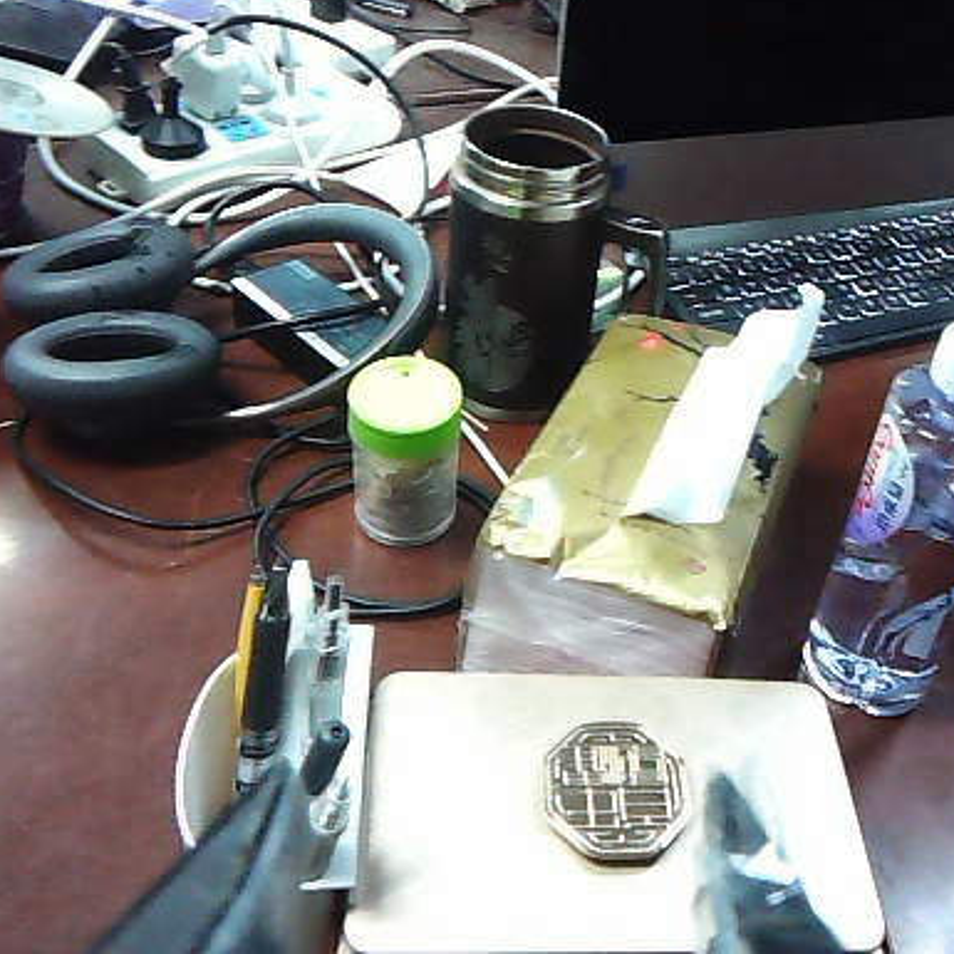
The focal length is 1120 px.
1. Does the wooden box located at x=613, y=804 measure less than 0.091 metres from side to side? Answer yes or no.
yes
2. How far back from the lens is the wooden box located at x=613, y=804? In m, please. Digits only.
0.333
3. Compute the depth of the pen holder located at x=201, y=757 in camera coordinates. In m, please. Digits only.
0.328
